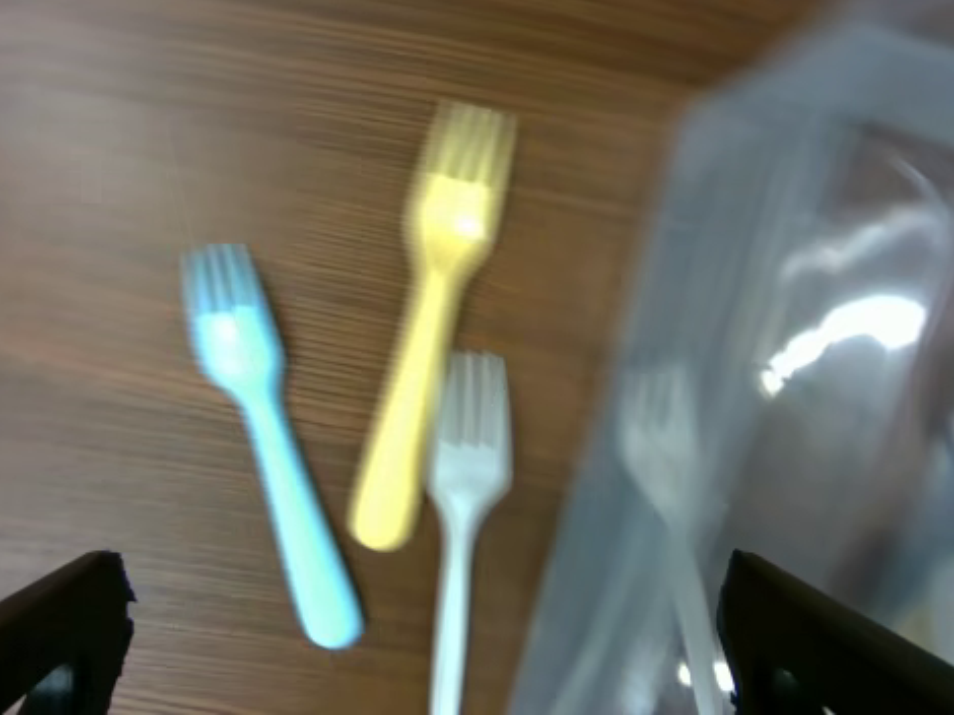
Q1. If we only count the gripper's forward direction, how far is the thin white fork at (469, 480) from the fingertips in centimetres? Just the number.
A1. 12.0

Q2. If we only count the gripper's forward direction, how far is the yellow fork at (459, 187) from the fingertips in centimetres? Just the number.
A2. 15.3

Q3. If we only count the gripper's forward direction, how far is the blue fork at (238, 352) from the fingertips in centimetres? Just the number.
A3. 12.9

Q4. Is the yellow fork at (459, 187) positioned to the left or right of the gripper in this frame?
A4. right

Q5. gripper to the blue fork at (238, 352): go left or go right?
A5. left

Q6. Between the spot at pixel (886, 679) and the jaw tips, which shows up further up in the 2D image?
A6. the jaw tips

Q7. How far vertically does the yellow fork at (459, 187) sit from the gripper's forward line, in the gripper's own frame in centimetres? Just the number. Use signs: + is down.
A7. -2.4

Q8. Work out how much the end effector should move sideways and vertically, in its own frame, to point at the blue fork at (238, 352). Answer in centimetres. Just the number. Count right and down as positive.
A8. (-6.3, 2.6)

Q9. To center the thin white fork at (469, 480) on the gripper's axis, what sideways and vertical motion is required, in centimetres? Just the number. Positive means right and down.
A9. (1.5, 7.2)

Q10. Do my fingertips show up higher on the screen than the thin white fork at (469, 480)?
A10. no

